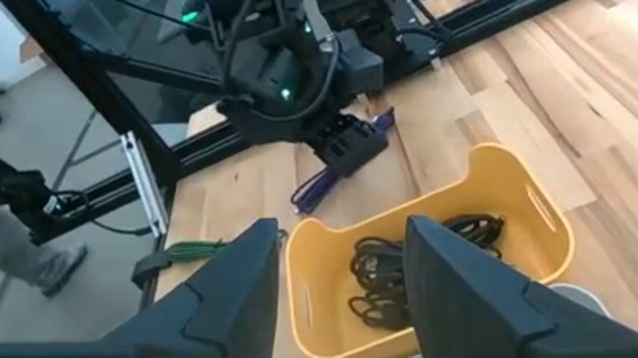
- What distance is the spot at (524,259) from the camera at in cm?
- 41 centimetres
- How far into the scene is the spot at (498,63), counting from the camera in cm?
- 62 centimetres
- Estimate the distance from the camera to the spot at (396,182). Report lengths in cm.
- 55 centimetres
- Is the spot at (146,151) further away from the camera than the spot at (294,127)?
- yes
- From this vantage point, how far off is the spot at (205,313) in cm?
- 6 centimetres
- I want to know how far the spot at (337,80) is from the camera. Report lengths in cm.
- 50 centimetres
